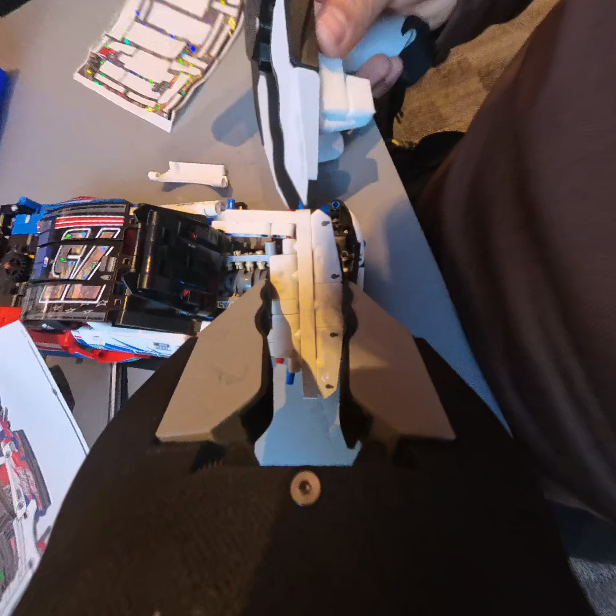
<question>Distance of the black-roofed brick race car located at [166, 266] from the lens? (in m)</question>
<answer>0.13 m</answer>
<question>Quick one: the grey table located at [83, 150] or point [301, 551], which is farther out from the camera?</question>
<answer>the grey table located at [83, 150]</answer>
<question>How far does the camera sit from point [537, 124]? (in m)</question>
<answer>0.12 m</answer>
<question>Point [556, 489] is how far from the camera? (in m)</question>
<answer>0.17 m</answer>
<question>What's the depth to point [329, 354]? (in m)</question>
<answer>0.14 m</answer>
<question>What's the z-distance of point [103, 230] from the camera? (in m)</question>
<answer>0.16 m</answer>
